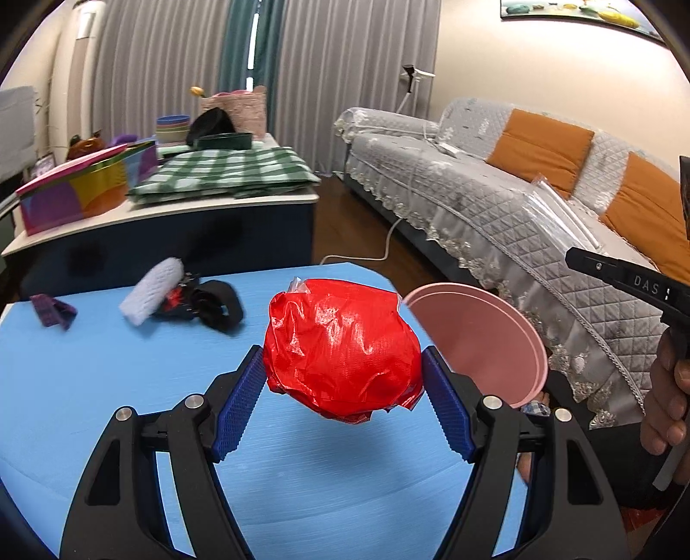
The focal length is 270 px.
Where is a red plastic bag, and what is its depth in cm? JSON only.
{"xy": [341, 350], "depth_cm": 10.3}
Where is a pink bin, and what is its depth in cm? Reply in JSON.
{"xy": [482, 337], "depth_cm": 44.3}
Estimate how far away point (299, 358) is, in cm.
10.4
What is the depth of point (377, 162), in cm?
121.2
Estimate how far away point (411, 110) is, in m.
1.86
